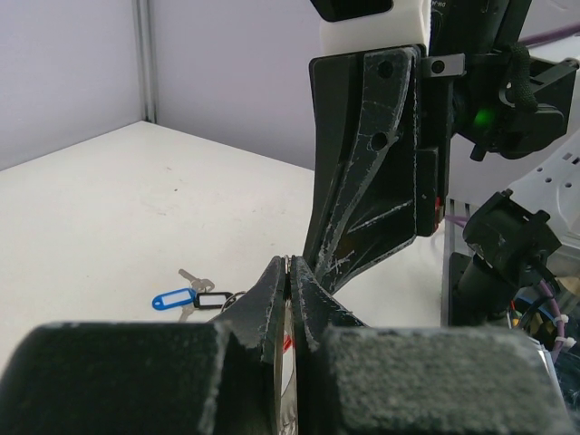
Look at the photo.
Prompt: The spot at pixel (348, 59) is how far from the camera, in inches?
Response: 6.5 in from the camera.

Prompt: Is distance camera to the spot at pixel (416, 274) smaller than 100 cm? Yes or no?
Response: Yes.

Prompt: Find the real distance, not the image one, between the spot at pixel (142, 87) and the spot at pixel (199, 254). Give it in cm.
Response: Straight line: 55.8 cm.

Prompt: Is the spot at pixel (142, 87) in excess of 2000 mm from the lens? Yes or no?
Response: No.

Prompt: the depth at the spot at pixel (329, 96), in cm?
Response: Roughly 17.6 cm from the viewpoint.

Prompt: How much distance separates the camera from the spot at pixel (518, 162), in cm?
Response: The spot at pixel (518, 162) sits about 64.2 cm away.

